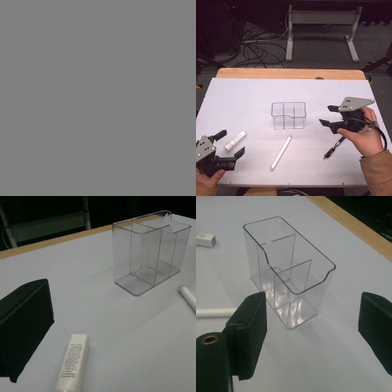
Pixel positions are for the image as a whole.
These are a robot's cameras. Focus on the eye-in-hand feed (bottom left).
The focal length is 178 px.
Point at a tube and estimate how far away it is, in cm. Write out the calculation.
Location: (73, 362)
Endpoints: (63, 361), (85, 365)
Size in the image = √((85 - 63)² + (365 - 361)²) = 22 px
True size ≈ 2.2 cm
Depth = focal length · true size / size in the image = 178 · 2.2 / 22 = 17.8 cm
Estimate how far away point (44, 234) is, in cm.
169.5
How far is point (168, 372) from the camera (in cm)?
18.4
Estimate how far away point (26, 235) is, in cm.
159.1
